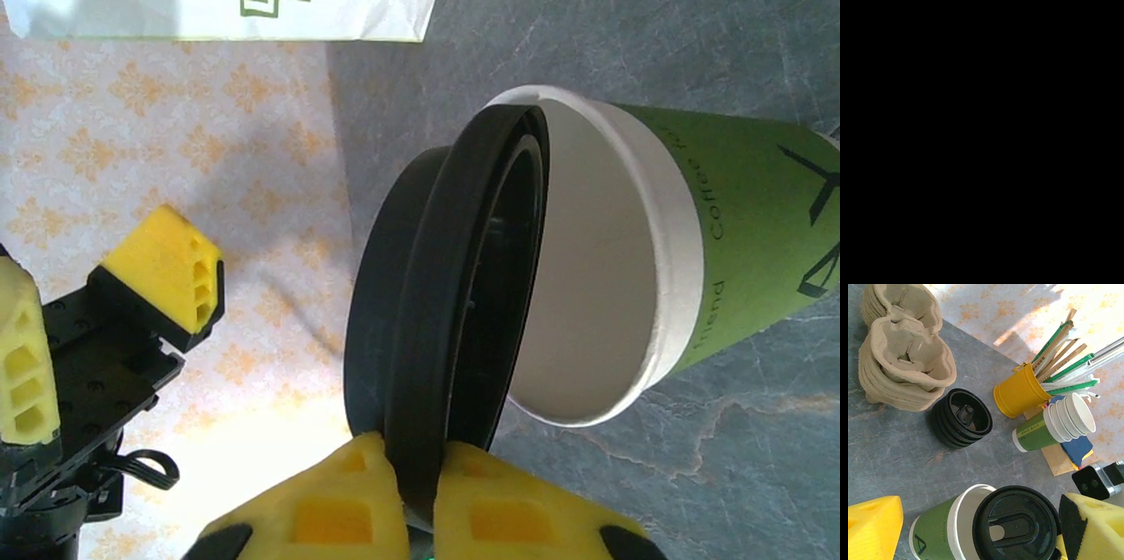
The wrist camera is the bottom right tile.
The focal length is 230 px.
**how much do we shift the wrist sideways to center the fingers on the cup at pixel (x=940, y=531)
Answer in centimetres. Round it.**
Left 4 centimeters.

**how far in front of the tool tip is the cup at pixel (x=940, y=531), along the approach
Answer in centimetres. Round it.**
8 centimeters.

